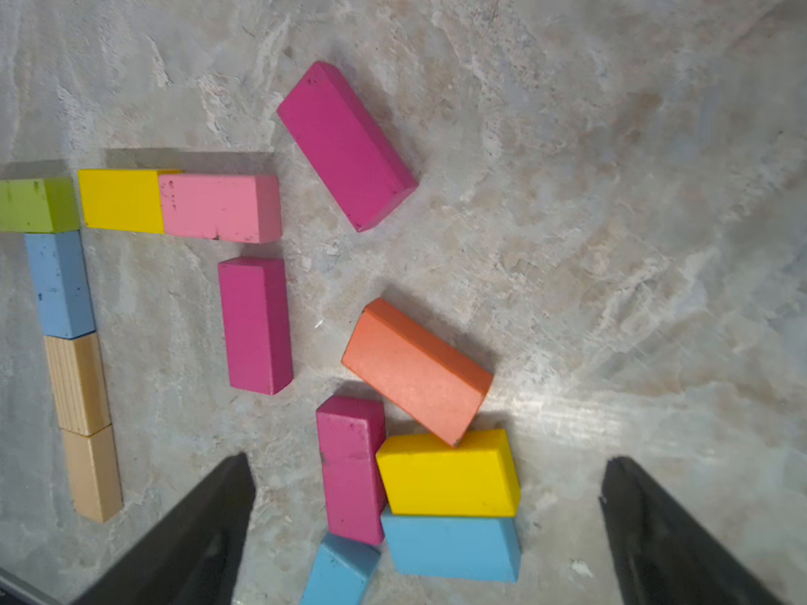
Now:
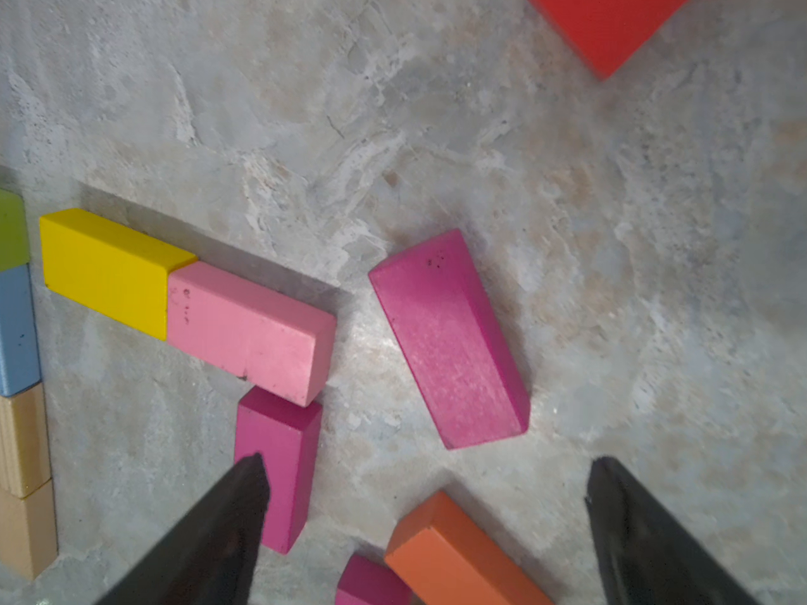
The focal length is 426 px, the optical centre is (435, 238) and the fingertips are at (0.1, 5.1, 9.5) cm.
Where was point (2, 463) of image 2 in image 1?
[71, 406]
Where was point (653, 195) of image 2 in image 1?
out of view
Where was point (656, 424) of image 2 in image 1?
[508, 162]
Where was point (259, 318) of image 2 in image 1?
[217, 180]
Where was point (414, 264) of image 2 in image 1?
[301, 88]
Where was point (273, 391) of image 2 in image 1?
[237, 240]
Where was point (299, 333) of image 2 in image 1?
[244, 179]
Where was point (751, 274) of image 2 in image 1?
[526, 10]
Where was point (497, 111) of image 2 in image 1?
out of view
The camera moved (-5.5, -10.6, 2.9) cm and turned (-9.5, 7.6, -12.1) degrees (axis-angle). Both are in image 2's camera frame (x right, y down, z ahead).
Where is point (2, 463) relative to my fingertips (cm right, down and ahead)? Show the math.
In image 1: (71, 406)
Lens distortion: small
Without the rotation = (71, 406) rotated by (9.5, -7.6, 12.1) degrees = (-46, 254)
Shift in y = 254 - 463 = -209 px
Pixels from centre = 254 - 238 = 16 px
Depth = (focal length × move down - pixels from centre × move ahead) / shift = (426 × (-10.6) - 16 × 2.9) / (-209) = (-4515.6 - 46.4) / (-209) = -4562 / (-209) = 21.8 cm
Right of the camera ≈ -22.2 cm
Down from the camera ≈ 10.8 cm
From the fingertips = (right, down, depth) - fingertips = (-22.2, 10.8, 21.8) - (0.1, 5.1, 9.5) = (-22.3, 5.7, 12.3) cm
Between the fingers? no
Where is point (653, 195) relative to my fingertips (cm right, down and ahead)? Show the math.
In image 1: out of view, so can't triangulate
Estimated depth ≈ 12.0 cm
Right of the camera = (x - centre x) × depth / focal length = (653 - 435) × 12.0 / 426 = 6.1 cm
Down from the camera = (y - centre y) × depth / focal length = (195 - 238) × 12.0 / 426 = -1.2 cm
From the fingertips = (right, down, depth) - fingertips = (6.1, -1.2, 12.0) - (0.1, 5.1, 9.5) = (6.0, -6.3, 2.5) cm
Between the fingers? no
